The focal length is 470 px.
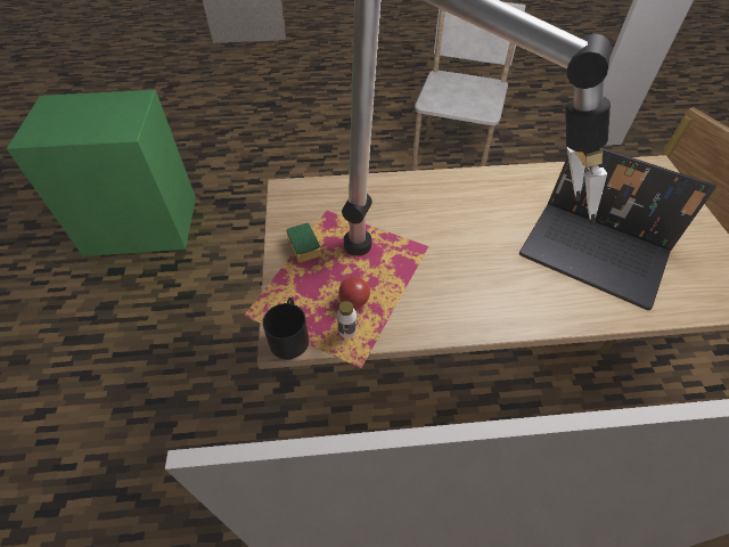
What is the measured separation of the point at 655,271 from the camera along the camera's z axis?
1.189 meters

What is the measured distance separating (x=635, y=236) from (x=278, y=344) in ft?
3.202

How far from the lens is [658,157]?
4.909 ft

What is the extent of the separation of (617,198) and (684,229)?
0.171 metres

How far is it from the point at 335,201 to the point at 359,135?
1.401 feet

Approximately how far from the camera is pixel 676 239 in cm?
120.9

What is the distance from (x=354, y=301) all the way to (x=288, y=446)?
0.578m

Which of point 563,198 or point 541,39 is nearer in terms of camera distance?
point 541,39

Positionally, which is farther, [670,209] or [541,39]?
[670,209]

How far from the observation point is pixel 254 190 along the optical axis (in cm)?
272.0

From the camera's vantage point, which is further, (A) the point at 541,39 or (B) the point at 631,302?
(B) the point at 631,302

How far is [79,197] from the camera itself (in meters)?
2.113

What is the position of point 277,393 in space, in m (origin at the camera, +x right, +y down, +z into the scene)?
(-0.358, 0.493, 1.936)

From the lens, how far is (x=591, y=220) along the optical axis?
87.5cm

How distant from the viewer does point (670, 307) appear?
3.725ft

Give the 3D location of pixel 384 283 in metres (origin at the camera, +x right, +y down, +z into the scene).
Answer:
(0.050, 0.024, 1.182)

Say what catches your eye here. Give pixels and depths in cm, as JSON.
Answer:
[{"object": "laptop", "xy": [620, 229], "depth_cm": 127.3}, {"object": "mug", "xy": [286, 326], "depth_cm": 109.8}, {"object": "sponge", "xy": [303, 242], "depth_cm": 121.9}, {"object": "bottle", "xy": [346, 319], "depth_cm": 102.8}]

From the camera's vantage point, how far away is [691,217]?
1156 millimetres
